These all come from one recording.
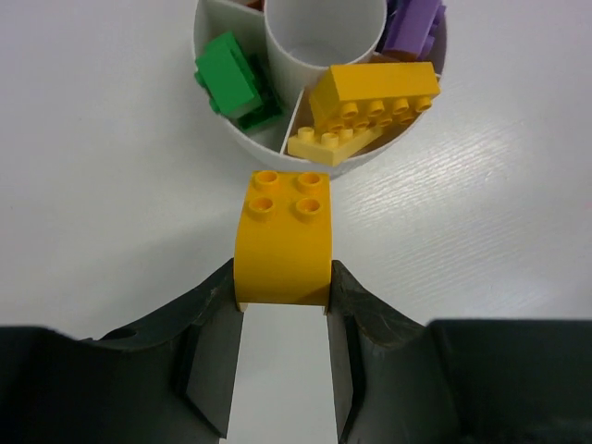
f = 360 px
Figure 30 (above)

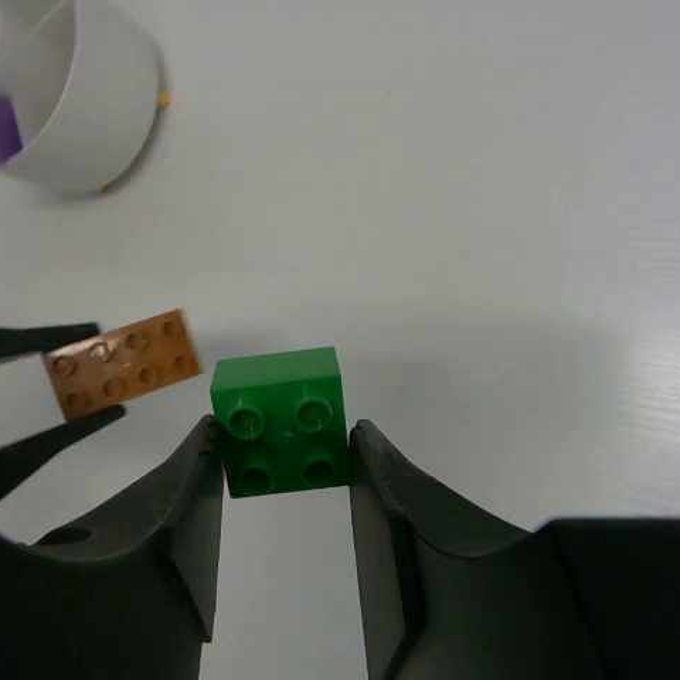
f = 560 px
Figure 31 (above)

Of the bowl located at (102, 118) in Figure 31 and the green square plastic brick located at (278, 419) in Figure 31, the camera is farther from the bowl.
